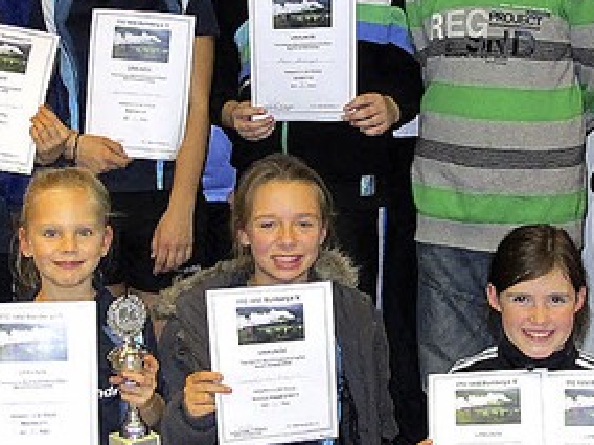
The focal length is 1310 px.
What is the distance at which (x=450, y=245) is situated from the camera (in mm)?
3449

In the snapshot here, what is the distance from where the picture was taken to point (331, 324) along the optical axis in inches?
113

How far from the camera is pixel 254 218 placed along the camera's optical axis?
3.01 metres

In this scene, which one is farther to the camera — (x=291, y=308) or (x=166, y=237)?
(x=166, y=237)

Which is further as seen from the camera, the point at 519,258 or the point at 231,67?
the point at 231,67

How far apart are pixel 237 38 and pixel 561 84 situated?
0.89 meters

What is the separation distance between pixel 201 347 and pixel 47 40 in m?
0.94

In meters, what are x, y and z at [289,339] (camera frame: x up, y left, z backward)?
(-0.25, 0.01, -2.85)

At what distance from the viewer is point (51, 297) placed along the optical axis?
10.0ft

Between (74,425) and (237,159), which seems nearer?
(74,425)

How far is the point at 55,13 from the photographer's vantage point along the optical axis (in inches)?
139

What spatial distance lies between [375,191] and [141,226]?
2.09 feet

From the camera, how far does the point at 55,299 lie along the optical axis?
3.05 meters

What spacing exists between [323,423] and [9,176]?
1224 mm

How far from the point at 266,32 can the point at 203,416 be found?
42.3 inches

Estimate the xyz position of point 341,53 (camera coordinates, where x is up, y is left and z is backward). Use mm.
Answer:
(443, -117, -3423)

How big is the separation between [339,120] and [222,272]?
635 mm

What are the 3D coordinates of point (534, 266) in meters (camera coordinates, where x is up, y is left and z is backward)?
(-0.10, -0.53, -2.91)

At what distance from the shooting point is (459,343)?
138 inches

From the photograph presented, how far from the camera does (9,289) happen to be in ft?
11.7

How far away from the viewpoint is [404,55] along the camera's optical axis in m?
3.52
